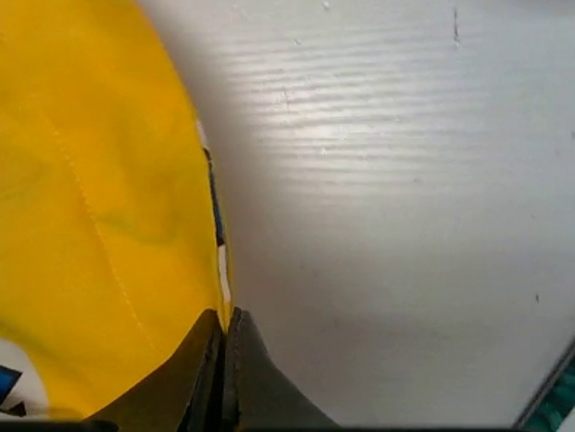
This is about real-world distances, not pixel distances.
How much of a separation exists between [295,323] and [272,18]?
0.420 ft

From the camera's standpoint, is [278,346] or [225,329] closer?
[225,329]

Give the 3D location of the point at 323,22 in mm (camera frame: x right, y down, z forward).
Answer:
(14, -78, 240)

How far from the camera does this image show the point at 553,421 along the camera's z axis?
0.231 m

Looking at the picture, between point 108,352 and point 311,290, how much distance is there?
0.100 m

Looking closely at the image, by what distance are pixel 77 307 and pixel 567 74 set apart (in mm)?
202

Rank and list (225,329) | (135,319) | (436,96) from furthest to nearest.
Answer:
(436,96) > (135,319) > (225,329)

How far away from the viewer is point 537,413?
0.234m

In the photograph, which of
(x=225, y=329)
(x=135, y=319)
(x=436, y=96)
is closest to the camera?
(x=225, y=329)

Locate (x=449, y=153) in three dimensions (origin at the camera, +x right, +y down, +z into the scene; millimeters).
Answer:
(65, -25, 237)

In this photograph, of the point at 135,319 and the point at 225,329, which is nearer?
the point at 225,329

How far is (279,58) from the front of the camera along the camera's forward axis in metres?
0.242

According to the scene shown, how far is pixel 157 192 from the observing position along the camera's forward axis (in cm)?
16.4

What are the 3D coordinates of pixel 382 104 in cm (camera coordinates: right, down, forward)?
(3.8, -4.5, 23.9)

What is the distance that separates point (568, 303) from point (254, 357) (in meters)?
0.176

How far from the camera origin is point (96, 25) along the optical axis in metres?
0.177

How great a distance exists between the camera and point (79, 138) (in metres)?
0.174

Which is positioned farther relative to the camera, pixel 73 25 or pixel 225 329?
pixel 73 25

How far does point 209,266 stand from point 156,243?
20mm

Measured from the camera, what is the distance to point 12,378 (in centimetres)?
18.0

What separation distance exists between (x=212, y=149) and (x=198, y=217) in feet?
0.304

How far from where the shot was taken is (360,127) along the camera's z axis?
240mm

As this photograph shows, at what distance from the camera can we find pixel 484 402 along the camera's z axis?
238 millimetres
